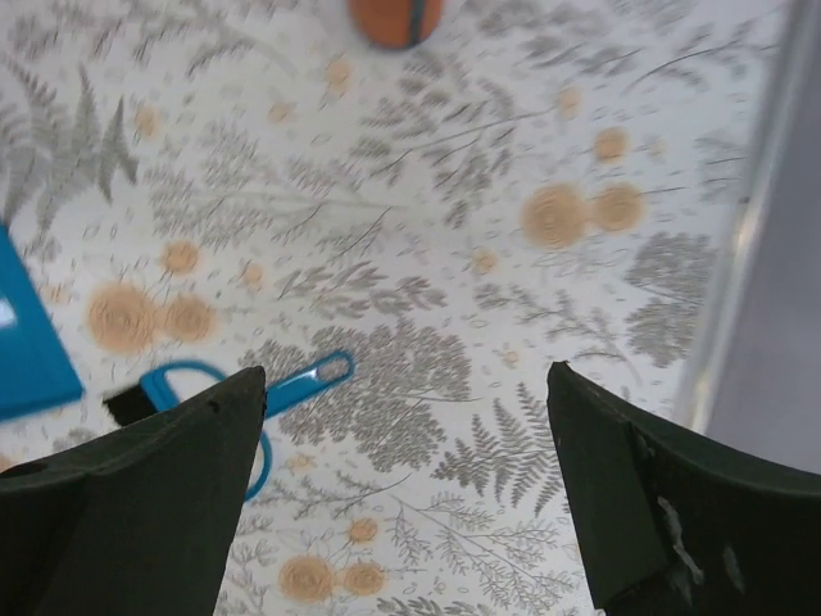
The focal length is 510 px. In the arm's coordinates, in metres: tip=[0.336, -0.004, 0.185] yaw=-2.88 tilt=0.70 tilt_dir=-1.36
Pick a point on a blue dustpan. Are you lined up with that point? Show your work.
Blue dustpan: pixel (39, 377)
Spot straight below the gripper: (398, 295)
Gap right in the image ≈ -0.233 m
Gap up in the image ≈ -0.053 m
Image right, in the arm's axes = (cos(yaw), sin(yaw)) = (cos(-2.88), sin(-2.88)) = (-0.966, -0.259)
Image up, in the arm's axes = (-sin(yaw), cos(yaw)) = (0.259, -0.966)
Move = gap right · image right + gap up · image up = -0.233 · (-0.966, -0.259) + (-0.053) · (0.259, -0.966) = (0.211, 0.112) m
Goal = tip + move = (0.336, -0.004) + (0.211, 0.112) = (0.547, 0.108) m
Distance to move = √(0.211² + 0.112²) = 0.239 m
Lined up (within 0.02 m)? 0.239 ≥ 0.02, so no
